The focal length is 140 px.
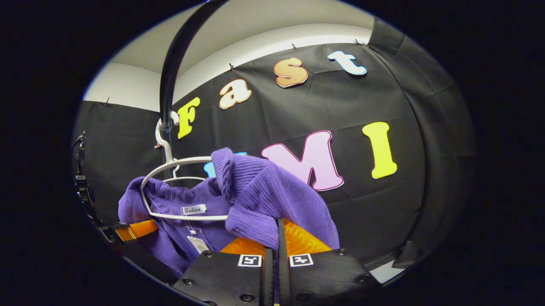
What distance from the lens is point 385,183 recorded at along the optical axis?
44.2 cm

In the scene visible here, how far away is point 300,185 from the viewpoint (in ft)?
0.437

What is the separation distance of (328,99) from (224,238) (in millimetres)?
700

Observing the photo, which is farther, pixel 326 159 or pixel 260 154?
pixel 260 154

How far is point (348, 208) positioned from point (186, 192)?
601 millimetres

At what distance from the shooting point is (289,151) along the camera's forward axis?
23.67 inches

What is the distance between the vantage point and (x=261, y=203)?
122 mm

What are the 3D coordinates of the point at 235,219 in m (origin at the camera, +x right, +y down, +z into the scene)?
(-0.035, 0.066, 0.110)

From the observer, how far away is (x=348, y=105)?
0.539 m

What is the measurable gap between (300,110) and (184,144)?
2.674 ft

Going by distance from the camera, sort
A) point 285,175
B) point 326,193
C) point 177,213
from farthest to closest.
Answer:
1. point 326,193
2. point 177,213
3. point 285,175

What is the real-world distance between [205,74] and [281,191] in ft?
5.431

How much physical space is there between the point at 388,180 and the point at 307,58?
0.902 metres

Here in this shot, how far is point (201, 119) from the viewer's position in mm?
797

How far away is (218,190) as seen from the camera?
0.166 m

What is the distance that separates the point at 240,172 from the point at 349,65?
90.0 cm

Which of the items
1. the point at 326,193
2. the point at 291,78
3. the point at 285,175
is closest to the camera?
the point at 285,175

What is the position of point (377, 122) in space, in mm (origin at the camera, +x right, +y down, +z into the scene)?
(479, -177, 477)

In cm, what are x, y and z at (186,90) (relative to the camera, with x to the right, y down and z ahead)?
(-99.6, -85.2, 114.7)

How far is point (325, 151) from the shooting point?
1.804 feet

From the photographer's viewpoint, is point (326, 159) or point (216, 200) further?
point (326, 159)

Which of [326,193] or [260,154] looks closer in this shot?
[326,193]

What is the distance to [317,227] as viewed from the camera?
12.2 centimetres
